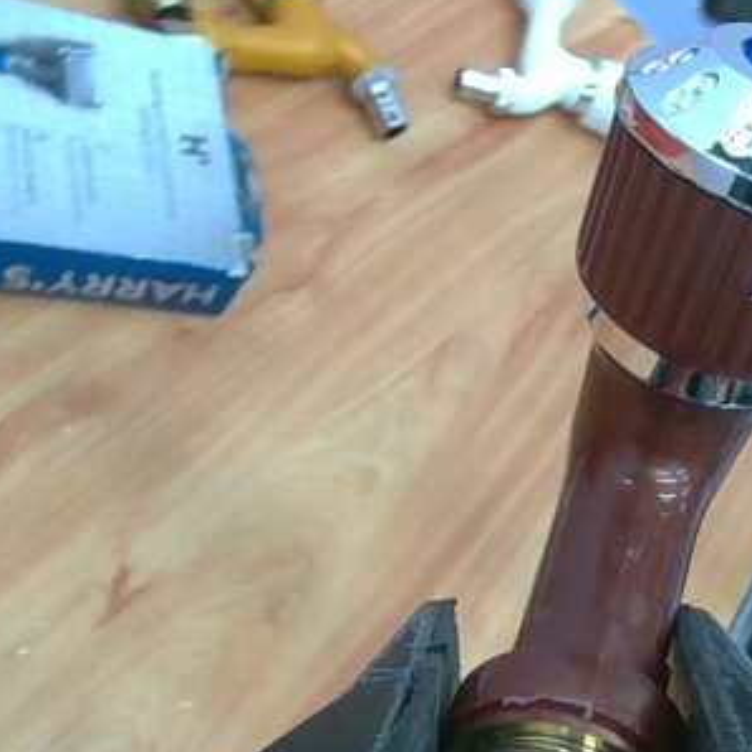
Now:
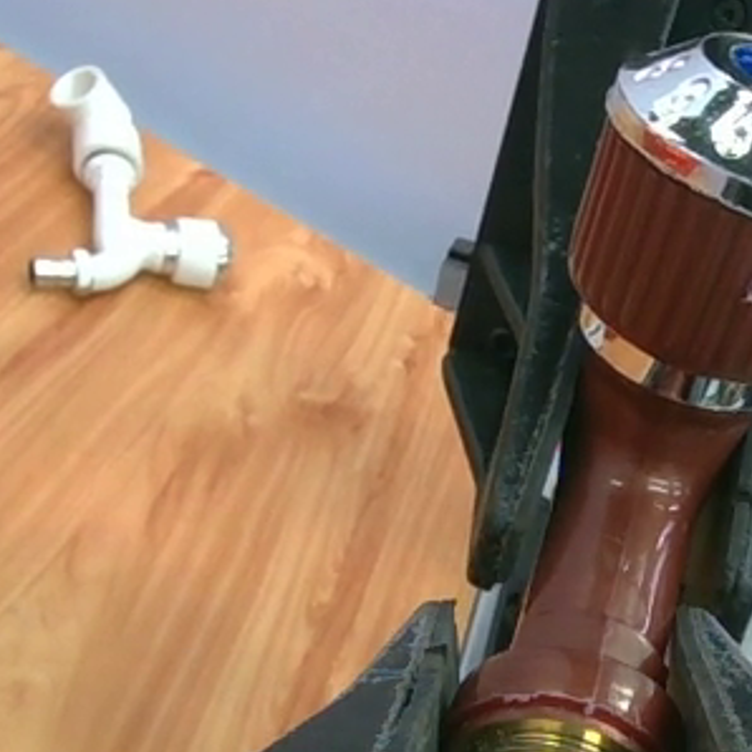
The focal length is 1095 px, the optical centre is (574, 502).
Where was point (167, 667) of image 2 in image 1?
[497, 495]
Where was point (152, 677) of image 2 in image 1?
[482, 500]
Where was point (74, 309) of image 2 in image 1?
[485, 125]
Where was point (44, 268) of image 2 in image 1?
[471, 79]
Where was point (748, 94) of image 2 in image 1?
moved
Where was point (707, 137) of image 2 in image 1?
moved
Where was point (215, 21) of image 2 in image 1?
out of view
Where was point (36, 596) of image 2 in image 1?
[400, 392]
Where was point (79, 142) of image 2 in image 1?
out of view
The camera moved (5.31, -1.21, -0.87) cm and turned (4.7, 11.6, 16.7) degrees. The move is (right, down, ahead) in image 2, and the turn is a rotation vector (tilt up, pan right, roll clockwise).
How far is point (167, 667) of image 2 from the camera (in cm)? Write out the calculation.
Same point in image 1: (497, 495)
Lens distortion: small
With the camera's turn undone = (497, 495) rotated by (-4.7, -11.6, -16.7) degrees = (285, 642)
Parallax in x = 285 - 167 = 118 px
Pixels from centre = 285 - 574 = -289 px
Depth = (focal length * move right - pixels from centre * move ahead) / parallax = (1095 * 5.31 - (-289) * (-0.87)) / 118 = (5814.45 - 251.43) / 118 = 5563.02 / 118 = 47.1 cm
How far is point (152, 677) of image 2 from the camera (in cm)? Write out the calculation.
Same point in image 1: (482, 500)
Lens distortion: small
With the camera's turn undone = (482, 500) rotated by (-4.7, -11.6, -16.7) degrees = (271, 652)
Parallax in x = 271 - 152 = 119 px
Pixels from centre = 271 - 574 = -303 px
Depth = (focal length * move right - pixels from centre * move ahead) / parallax = (1095 * 5.31 - (-303) * (-0.87)) / 119 = (5814.45 - 263.61) / 119 = 5550.84 / 119 = 46.6 cm
